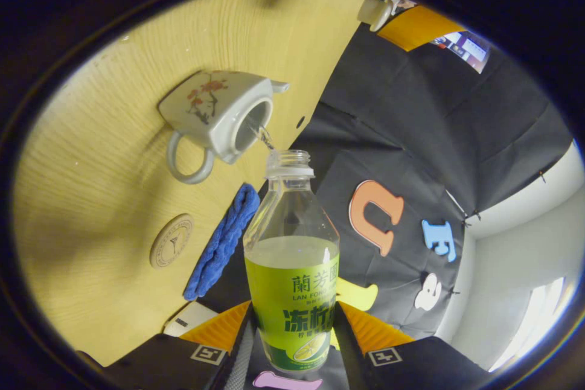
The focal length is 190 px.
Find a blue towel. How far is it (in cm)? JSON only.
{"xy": [221, 246], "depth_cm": 44.6}
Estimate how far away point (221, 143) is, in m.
0.101
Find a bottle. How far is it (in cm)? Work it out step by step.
Location: (290, 236)
Edge pixels: (245, 261), (338, 261)
Span in pixels = 338 - 245 = 93 px
True span ~ 5.3 cm
Distance from the camera = focal length * true span / span in pixels = 190 * 5.3 / 93 = 10.8 cm
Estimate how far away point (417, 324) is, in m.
0.801
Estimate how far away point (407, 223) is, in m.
0.907
